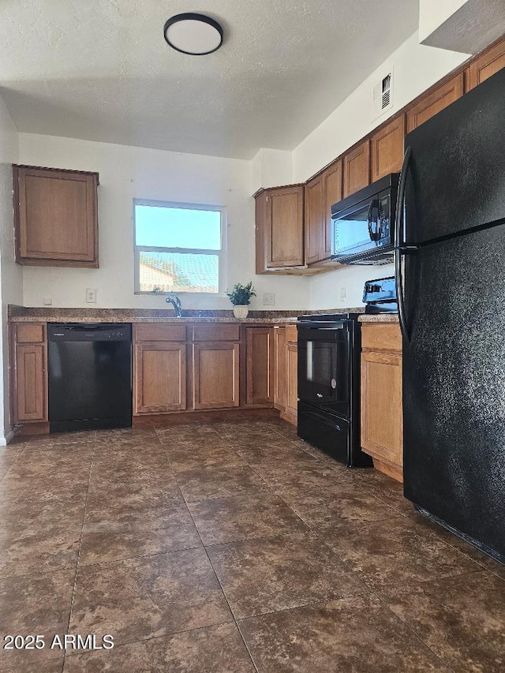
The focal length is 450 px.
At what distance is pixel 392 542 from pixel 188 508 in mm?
892

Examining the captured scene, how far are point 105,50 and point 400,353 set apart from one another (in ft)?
8.67

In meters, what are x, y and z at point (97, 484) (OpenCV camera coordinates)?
(-0.83, 0.79, 2.39)

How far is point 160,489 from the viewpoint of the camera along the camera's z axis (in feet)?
7.54

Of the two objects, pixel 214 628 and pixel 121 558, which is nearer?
pixel 214 628

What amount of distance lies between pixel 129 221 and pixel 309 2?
254 centimetres

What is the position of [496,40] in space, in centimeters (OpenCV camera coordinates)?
(113, -137, 208)

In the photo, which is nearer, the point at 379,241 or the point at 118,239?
the point at 379,241

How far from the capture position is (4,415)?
3.32 meters

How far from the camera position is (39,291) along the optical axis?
4113mm

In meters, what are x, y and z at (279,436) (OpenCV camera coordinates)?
(0.21, 0.77, 3.46)

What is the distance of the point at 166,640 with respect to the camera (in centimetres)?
116

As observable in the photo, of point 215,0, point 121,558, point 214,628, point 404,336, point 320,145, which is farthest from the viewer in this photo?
point 320,145

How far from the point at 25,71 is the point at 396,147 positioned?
258cm

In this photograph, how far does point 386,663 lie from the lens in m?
1.08

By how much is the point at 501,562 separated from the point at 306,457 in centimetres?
147

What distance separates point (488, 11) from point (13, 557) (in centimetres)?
294

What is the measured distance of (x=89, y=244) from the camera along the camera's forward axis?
13.0 ft

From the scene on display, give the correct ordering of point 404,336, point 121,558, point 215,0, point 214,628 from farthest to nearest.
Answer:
point 215,0
point 404,336
point 121,558
point 214,628

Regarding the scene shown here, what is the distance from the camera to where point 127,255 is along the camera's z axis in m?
4.37

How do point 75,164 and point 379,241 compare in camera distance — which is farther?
point 75,164

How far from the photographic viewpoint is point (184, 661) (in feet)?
3.54

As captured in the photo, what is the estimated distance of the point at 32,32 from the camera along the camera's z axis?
2.70 metres
